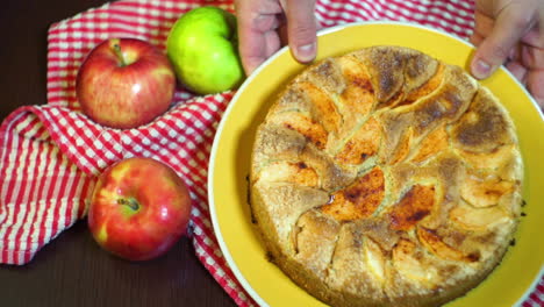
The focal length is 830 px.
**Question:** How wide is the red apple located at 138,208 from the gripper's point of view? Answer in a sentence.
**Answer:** To fit around the red apple located at 138,208, the fingers should spread 7.6 centimeters.

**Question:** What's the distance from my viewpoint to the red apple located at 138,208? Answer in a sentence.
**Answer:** The distance from the camera to the red apple located at 138,208 is 61.8 centimeters.

